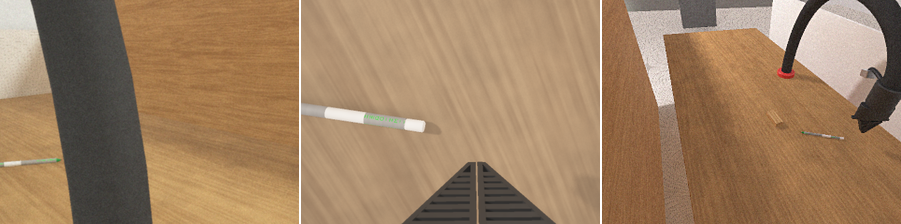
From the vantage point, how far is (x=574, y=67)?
18.6cm

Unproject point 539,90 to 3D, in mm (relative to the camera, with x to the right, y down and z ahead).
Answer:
(65, -16, 195)

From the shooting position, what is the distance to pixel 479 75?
0.196 meters

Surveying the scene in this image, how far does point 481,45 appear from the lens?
0.187 metres

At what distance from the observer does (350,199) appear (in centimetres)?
25.0

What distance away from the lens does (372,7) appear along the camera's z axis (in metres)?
0.184

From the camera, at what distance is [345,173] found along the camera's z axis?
0.239m

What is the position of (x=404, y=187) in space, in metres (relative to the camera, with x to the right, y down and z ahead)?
(-0.038, 0.063, 0.240)

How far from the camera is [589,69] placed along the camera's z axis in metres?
0.186

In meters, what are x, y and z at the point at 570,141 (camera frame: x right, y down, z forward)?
(0.092, 0.022, 0.209)

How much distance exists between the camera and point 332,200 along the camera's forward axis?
252 mm

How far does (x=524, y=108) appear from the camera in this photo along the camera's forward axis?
202 millimetres
